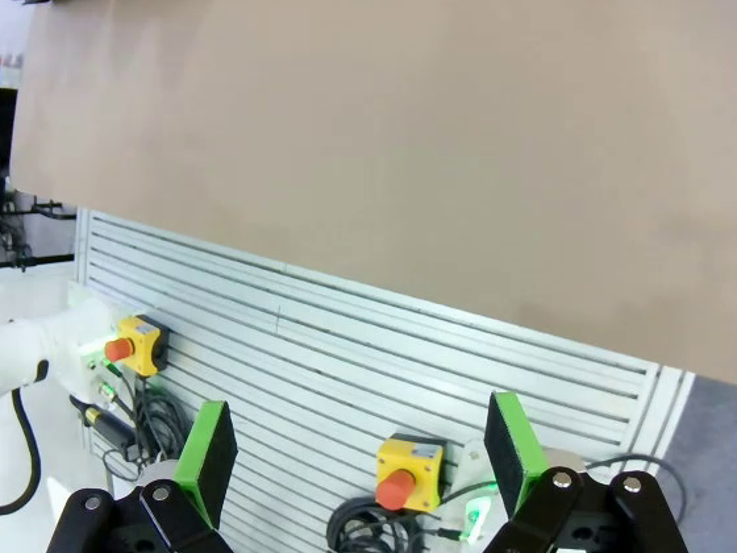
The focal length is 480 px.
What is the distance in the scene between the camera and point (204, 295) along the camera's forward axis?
71.2cm

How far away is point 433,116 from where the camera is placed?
0.392 m

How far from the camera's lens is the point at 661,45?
11.90 inches

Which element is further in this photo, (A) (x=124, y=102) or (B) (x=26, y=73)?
(B) (x=26, y=73)

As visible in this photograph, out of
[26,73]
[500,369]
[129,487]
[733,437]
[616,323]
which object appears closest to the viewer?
[616,323]

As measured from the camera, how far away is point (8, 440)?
3.743ft

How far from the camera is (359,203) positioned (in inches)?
16.97

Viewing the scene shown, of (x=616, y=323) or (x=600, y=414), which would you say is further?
(x=600, y=414)

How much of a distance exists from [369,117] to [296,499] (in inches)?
22.67

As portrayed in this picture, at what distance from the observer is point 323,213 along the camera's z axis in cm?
44.8

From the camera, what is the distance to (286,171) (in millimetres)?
460

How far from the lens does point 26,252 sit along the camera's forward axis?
2.454m

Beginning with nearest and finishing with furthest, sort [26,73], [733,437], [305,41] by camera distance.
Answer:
[305,41] < [26,73] < [733,437]

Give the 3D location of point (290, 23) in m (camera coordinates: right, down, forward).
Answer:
(-0.079, -0.259, 0.437)

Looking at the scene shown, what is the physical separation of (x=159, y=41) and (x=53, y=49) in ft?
1.024

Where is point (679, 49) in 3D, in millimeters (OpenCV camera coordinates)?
(253, -181, 296)

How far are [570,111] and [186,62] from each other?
1.397ft

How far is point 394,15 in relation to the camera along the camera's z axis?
39.2 cm

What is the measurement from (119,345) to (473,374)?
1.782ft

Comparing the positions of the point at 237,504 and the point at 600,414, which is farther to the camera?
the point at 237,504

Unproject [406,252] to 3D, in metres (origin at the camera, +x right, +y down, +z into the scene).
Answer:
(0.033, -0.021, 0.419)

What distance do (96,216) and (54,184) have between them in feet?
0.582

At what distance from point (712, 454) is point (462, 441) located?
40.10 inches
